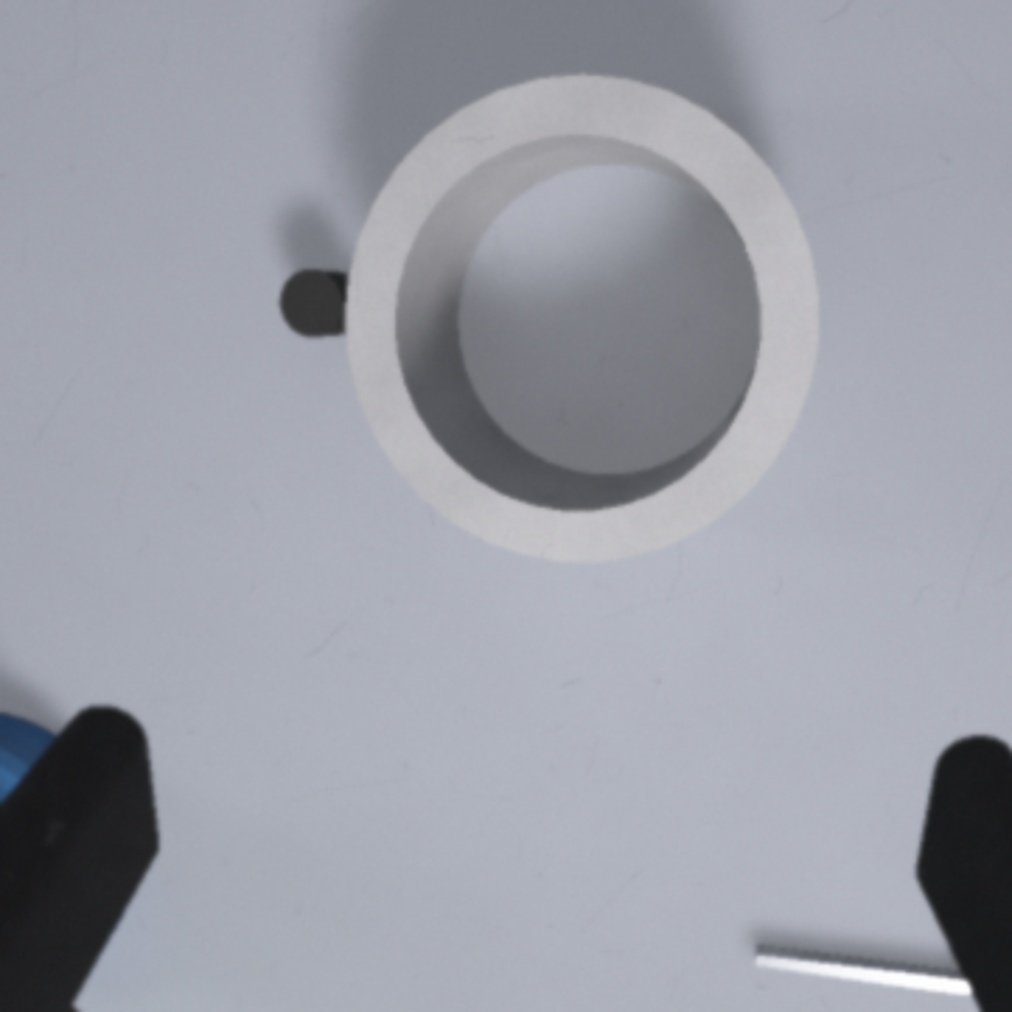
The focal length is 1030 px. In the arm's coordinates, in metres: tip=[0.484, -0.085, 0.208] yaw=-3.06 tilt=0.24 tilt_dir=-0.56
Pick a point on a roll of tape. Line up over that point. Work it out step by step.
Roll of tape: at (424, 318)
Going straight down, the gripper lands at: (654, 533)
Error right in the image: about -0.058 m
Error up in the image: about 0.042 m
Image right, in the arm's axes = (cos(yaw), sin(yaw)) = (cos(-3.06), sin(-3.06)) = (-0.997, -0.082)
Image up, in the arm's axes = (-sin(yaw), cos(yaw)) = (0.082, -0.997)
Move = error right * image right + error up * image up = -0.058 * (-0.997, -0.082) + 0.042 * (0.082, -0.997) = (0.061, -0.037) m
Target = tip + move = (0.484, -0.085) + (0.061, -0.037) = (0.545, -0.122) m
Distance to move = sqrt(0.061^2 + (-0.037)^2) = 0.071 m
Lined up already (within 0.02 m)? 0.071 >= 0.02, so no
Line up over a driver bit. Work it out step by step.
Driver bit: at (859, 968)
Going straight down, the gripper lands at: (654, 533)
Error right in the image: about 0.056 m
Error up in the image: about -0.123 m
Image right, in the arm's axes = (cos(yaw), sin(yaw)) = (cos(-3.06), sin(-3.06)) = (-0.997, -0.082)
Image up, in the arm's axes = (-sin(yaw), cos(yaw)) = (0.082, -0.997)
Move = error right * image right + error up * image up = 0.056 * (-0.997, -0.082) + (-0.123) * (0.082, -0.997) = (-0.066, 0.118) m
Target = tip + move = (0.484, -0.085) + (-0.066, 0.118) = (0.418, 0.033) m
Distance to move = sqrt((-0.066)^2 + 0.118^2) = 0.135 m
Lined up already (within 0.02 m)? 0.135 >= 0.02, so no
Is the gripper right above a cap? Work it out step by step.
Cap: at (315, 304)
Going straight down, the gripper lands at: (654, 533)
Error right in the image: about -0.090 m
Error up in the image: about 0.043 m
Image right, in the arm's axes = (cos(yaw), sin(yaw)) = (cos(-3.06), sin(-3.06)) = (-0.997, -0.082)
Image up, in the arm's axes = (-sin(yaw), cos(yaw)) = (0.082, -0.997)
Move = error right * image right + error up * image up = -0.090 * (-0.997, -0.082) + 0.043 * (0.082, -0.997) = (0.093, -0.035) m
Target = tip + move = (0.484, -0.085) + (0.093, -0.035) = (0.577, -0.120) m
Distance to move = sqrt(0.093^2 + (-0.035)^2) = 0.099 m
Lined up (within 0.02 m)? 0.099 >= 0.02, so no
